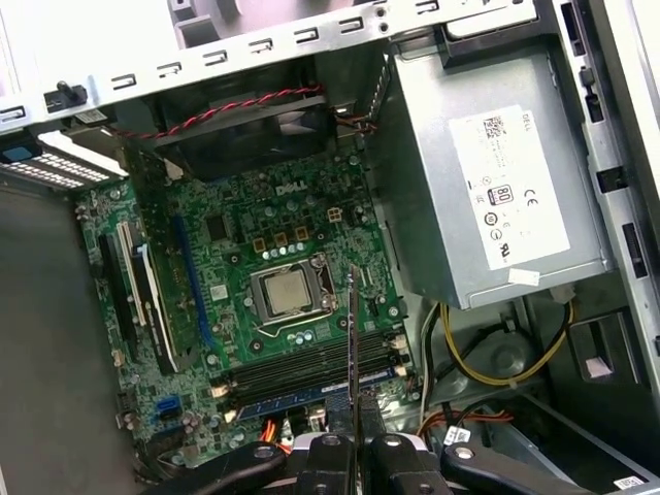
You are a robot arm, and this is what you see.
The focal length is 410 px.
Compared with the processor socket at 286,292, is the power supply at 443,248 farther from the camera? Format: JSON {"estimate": false}
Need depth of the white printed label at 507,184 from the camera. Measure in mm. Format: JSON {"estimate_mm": 205}
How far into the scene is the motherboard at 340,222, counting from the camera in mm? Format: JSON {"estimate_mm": 346}
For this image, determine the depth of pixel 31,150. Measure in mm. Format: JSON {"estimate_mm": 220}
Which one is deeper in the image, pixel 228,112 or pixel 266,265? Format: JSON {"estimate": "pixel 266,265"}
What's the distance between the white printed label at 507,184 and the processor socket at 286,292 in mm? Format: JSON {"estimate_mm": 195}
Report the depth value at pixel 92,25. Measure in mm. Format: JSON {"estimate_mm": 357}
